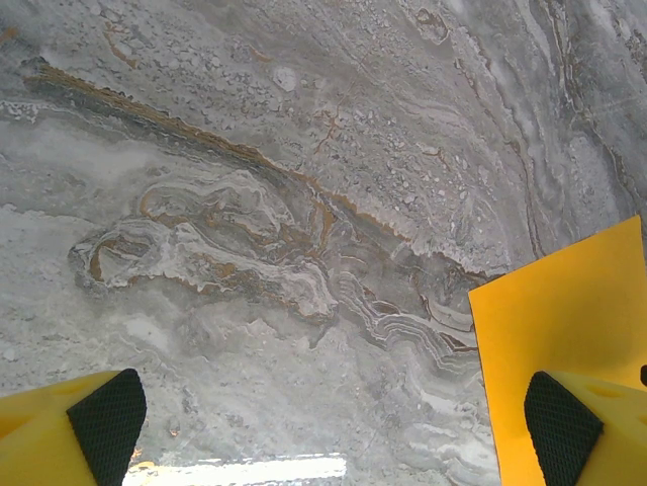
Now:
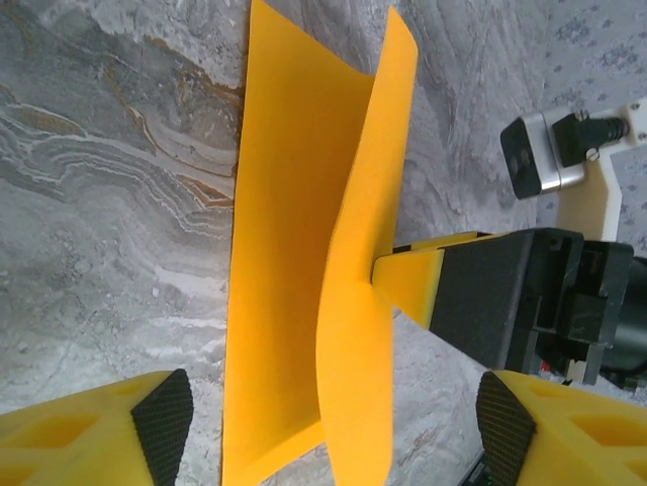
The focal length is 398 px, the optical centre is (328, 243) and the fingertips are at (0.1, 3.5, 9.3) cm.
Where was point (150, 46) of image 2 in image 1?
[435, 257]
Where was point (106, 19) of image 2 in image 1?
[417, 248]
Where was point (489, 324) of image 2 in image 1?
out of view
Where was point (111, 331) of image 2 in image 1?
[394, 428]
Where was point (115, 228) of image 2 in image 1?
[405, 365]
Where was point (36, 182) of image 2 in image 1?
[376, 340]
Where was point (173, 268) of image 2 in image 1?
[430, 392]
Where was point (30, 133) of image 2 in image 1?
[378, 314]
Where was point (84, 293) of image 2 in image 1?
[386, 403]
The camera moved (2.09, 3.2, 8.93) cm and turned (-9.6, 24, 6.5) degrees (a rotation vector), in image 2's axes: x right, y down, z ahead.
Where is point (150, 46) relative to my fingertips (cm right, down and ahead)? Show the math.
In image 1: (435, 257)
Lens distortion: small
Without the rotation = (435, 257) rotated by (9.6, -24, -6.5) degrees = (263, 187)
Disparity in y = 187 − 46 = 141 px
Pixels from centre = 187 − 243 = -56 px
Depth = (focal length × move down − pixels from centre × move ahead) ÷ disparity = (398 × 3.2 − (-56) × 8.93) ÷ 141 = (1273.6 − (-500.08)) ÷ 141 = 1773.68 ÷ 141 = 12.6 cm
Right of the camera = (x − centre x) × depth ÷ focal length = (150 − 328) × 12.6 ÷ 398 = -5.6 cm
Down from the camera = (y − centre y) × depth ÷ focal length = (46 − 243) × 12.6 ÷ 398 = -6.2 cm
From the fingertips = (right, down, depth) − fingertips = (-5.6, -6.2, 12.6) − (0.1, 3.5, 9.3) = (-5.7, -9.7, 3.3) cm
Would closing now pinch that exact spot? no
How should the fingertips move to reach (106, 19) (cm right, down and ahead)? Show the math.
In image 1: (417, 248)
Lens distortion: small
Without the rotation = (417, 248) rotated by (9.6, -24, -6.5) degrees = (244, 179)
Disparity in y = 179 − 19 = 160 px
Pixels from centre = 179 − 243 = -64 px
Depth = (focal length × move down − pixels from centre × move ahead) ÷ disparity = (398 × 3.2 − (-64) × 8.93) ÷ 160 = (1273.6 − (-571.52)) ÷ 160 = 1845.12 ÷ 160 = 11.5 cm
Right of the camera ≈ -6.5 cm
Down from the camera ≈ -6.6 cm
From the fingertips = (right, down, depth) − fingertips = (-6.5, -6.6, 11.5) − (0.1, 3.5, 9.3) = (-6.6, -10.1, 2.2) cm
Would closing now pinch that exact spot? no
